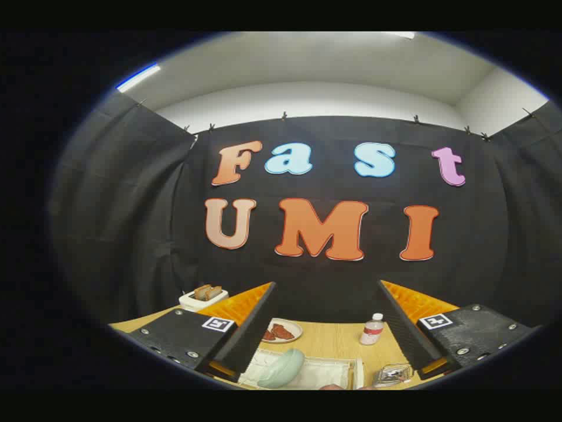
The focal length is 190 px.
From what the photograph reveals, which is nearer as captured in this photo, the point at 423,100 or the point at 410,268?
the point at 410,268

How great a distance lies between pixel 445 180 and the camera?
0.66 meters

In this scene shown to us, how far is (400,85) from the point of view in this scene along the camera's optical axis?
1097mm

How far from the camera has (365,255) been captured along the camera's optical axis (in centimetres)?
70.5

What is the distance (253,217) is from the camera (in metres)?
0.88

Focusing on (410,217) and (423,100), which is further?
(423,100)

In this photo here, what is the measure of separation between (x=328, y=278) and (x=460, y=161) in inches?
38.14

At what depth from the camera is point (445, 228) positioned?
619 millimetres

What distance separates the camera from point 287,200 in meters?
0.83

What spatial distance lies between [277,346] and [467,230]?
3.335ft

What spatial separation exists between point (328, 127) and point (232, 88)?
4.279 ft

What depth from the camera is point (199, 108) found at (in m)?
1.50

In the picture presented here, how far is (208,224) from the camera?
962 mm

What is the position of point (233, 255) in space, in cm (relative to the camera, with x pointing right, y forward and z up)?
(-23.7, 88.6, -24.1)

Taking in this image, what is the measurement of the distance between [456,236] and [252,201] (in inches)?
38.89

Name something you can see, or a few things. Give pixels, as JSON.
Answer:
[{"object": "white dish rack", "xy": [326, 373]}]

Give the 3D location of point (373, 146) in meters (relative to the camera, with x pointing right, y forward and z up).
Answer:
(0.415, 0.778, 0.357)
